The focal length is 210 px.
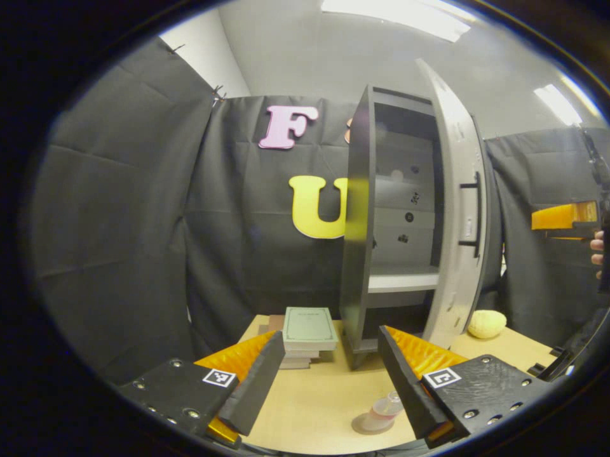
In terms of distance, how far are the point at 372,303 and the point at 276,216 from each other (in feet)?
1.955

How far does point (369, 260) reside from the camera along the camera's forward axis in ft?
1.456

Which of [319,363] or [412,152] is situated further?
[412,152]

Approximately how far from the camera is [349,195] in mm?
697

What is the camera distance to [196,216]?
2.878 feet

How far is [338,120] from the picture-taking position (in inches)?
38.76

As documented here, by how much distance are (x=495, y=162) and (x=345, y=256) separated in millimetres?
1313

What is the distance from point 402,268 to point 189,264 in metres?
0.927

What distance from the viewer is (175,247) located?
0.772m

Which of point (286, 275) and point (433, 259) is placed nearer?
point (433, 259)

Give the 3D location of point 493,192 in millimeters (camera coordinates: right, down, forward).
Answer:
(1194, -277, 861)

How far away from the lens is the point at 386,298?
72.5cm

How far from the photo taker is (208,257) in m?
0.878

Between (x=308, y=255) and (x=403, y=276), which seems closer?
(x=403, y=276)

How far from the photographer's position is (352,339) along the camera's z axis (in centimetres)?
48.4

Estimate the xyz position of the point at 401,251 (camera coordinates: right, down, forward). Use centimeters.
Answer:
(38.1, 10.3, 73.8)

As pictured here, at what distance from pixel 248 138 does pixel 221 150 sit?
0.157 meters
